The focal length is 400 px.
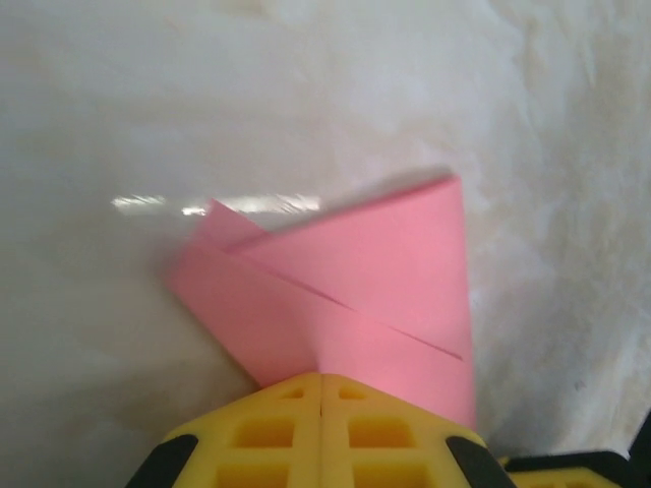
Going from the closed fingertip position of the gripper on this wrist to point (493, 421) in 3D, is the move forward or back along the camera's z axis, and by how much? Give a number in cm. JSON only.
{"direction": "forward", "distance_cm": 5.8}

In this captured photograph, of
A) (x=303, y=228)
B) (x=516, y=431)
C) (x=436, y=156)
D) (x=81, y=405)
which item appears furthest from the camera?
(x=516, y=431)

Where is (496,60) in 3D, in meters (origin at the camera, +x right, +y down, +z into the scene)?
(0.053, -0.056, 0.118)

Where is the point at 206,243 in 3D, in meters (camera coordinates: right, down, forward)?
(-0.021, -0.001, 0.074)

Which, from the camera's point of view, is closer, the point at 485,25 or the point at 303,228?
the point at 303,228

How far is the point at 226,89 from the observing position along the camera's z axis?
72mm

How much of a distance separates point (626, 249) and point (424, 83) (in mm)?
181

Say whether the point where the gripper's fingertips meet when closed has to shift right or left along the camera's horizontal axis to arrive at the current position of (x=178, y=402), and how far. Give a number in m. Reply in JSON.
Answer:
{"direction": "left", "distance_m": 0.027}

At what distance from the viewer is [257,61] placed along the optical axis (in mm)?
74

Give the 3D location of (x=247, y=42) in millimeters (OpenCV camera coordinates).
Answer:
(-13, -37, 73)

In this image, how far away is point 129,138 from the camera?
0.064 meters

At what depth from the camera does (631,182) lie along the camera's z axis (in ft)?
0.661

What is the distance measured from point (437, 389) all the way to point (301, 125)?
0.091 m

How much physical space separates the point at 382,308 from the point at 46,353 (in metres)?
0.072

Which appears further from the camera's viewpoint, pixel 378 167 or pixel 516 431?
pixel 516 431

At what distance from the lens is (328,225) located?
3.52 inches

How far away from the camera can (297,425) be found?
68mm

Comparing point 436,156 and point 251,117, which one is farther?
point 436,156

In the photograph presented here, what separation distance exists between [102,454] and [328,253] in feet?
0.187

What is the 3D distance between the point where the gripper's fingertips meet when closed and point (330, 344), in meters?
0.012

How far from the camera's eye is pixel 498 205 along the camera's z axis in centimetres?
13.1

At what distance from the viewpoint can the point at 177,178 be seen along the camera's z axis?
0.069 meters

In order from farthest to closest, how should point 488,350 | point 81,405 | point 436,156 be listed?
point 488,350
point 436,156
point 81,405

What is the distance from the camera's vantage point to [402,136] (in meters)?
0.100

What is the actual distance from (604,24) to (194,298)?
0.614 ft

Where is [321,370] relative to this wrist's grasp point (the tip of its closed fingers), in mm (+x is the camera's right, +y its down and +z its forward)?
(0, -5, 1)

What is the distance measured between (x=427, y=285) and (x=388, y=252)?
2.0 cm
